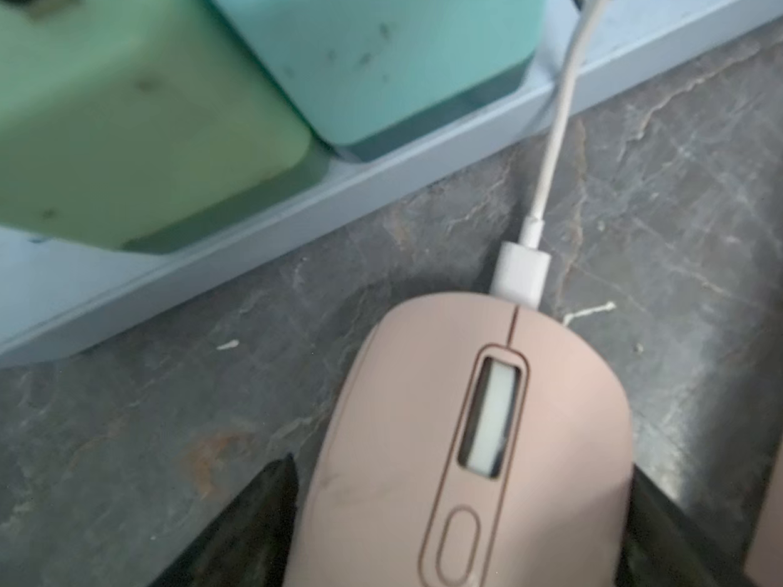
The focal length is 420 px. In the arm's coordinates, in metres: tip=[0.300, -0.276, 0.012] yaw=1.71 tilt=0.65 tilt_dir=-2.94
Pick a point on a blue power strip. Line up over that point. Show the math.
Blue power strip: pixel (109, 291)
Spot straight below the gripper: (446, 477)
Error right in the picture ≈ -0.066 m
Error up in the picture ≈ 0.039 m
Picture right, in the arm's axes = (cos(yaw), sin(yaw)) = (cos(1.71), sin(1.71)) = (-0.139, 0.990)
Picture up, in the arm's axes = (-sin(yaw), cos(yaw)) = (-0.990, -0.139)
Move = error right · picture right + error up · picture up = -0.066 · (-0.139, 0.990) + 0.039 · (-0.990, -0.139) = (-0.029, -0.071) m
New position = tip + move = (0.300, -0.276) + (-0.029, -0.071) = (0.271, -0.347) m
Distance to move = √((-0.029)² + (-0.071)²) = 0.077 m
Lined up already (within 0.02 m)? 0.077 ≥ 0.02, so no
